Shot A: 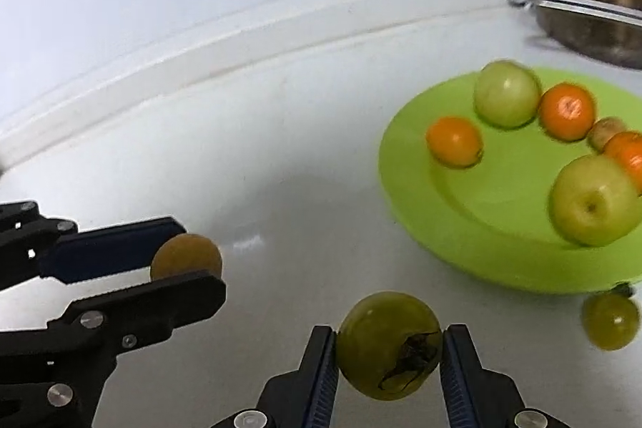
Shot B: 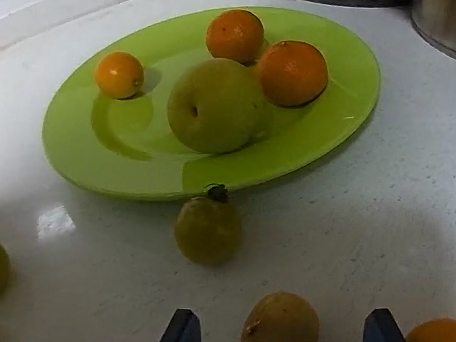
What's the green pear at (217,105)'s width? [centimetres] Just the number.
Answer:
5.0
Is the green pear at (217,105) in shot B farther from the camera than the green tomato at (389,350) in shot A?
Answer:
Yes.
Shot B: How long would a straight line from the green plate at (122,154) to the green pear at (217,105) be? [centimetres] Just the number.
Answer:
6.8
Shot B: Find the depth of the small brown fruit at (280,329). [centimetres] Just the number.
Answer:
12.6
